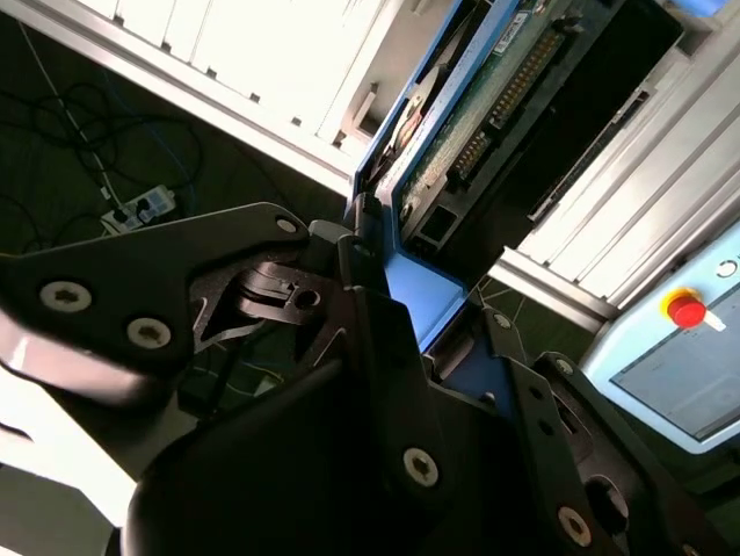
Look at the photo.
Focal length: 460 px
Estimate how far from the lens the disk at <479, 98> is. (in m) 0.126
How far back from the lens is the surface at <77, 463>, in m? 0.066
Along the camera's optical axis, how much farther is the surface at <710, 51> than the surface at <107, 434>, in m? 0.301
Measure how far the surface at <107, 434> and the disk at <479, 98> are from each other. (in m) 0.116
Say whether the surface at <444, 237> sits closer to the lens than the surface at <734, 320> does. yes
Depth-wise, the surface at <218, 354> or the surface at <498, 344>: which comes first? surface at <498, 344>
Give an estimate of the distance between the surface at <734, 320> and the surface at <218, 354>. (in m) 1.455
